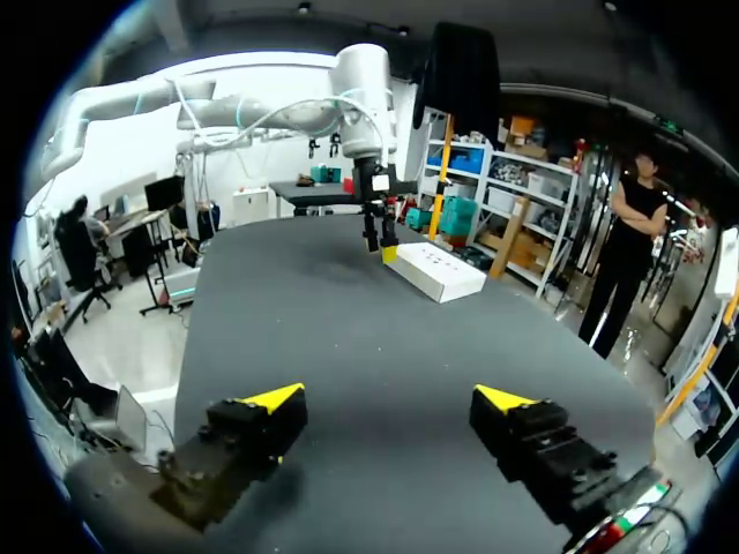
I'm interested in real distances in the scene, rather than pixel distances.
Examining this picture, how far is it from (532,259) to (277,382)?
2772 millimetres

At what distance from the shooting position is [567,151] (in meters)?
1.558

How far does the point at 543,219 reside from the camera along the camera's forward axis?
2094 millimetres

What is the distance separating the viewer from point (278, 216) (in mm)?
2343

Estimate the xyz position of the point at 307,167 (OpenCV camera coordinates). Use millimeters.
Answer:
(-1066, -1739, 2831)

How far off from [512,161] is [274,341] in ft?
9.823

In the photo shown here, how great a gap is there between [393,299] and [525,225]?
2.451 meters

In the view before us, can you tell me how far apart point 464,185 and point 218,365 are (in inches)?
128.47

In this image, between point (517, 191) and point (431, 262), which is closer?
point (431, 262)

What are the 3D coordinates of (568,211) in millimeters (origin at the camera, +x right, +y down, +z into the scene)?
(1789, -827, 1771)

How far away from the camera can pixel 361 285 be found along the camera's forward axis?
48.6 centimetres

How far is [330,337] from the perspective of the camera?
343 mm

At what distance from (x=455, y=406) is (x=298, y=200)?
1.439m

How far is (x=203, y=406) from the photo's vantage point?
20.0 centimetres

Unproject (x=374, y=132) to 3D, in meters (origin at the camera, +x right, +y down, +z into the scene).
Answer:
(-0.019, -0.263, 0.324)

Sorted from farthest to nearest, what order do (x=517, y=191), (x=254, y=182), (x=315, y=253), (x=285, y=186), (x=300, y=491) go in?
(x=254, y=182), (x=517, y=191), (x=285, y=186), (x=315, y=253), (x=300, y=491)

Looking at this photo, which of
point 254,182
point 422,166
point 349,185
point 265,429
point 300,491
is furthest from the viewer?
point 422,166

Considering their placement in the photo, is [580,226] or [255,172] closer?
[580,226]

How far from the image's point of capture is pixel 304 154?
270.2 cm

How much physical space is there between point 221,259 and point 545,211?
2.821m

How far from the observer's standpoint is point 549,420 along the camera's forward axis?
62 mm

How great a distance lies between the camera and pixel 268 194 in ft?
8.291

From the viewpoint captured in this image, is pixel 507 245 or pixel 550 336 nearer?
pixel 550 336
